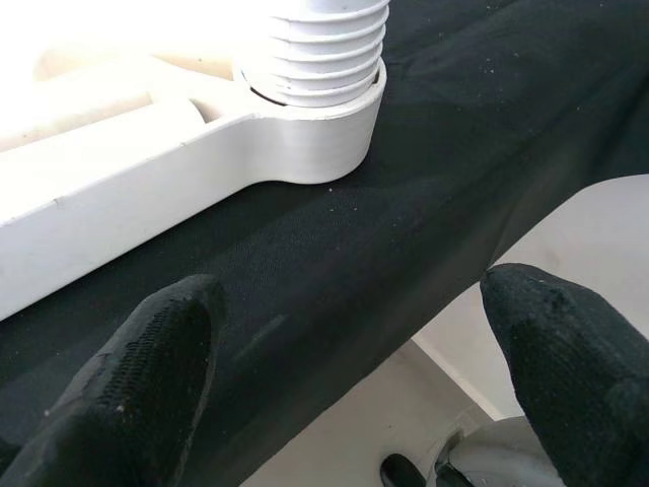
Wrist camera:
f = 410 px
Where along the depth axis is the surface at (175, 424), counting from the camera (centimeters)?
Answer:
7.0 cm
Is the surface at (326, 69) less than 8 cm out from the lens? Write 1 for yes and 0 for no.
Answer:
0
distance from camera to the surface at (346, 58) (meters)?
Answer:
0.166 m
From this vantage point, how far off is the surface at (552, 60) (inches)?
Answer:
12.0 in
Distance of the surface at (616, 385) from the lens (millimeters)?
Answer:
61 mm
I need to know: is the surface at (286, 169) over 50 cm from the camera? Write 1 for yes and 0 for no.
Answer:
0
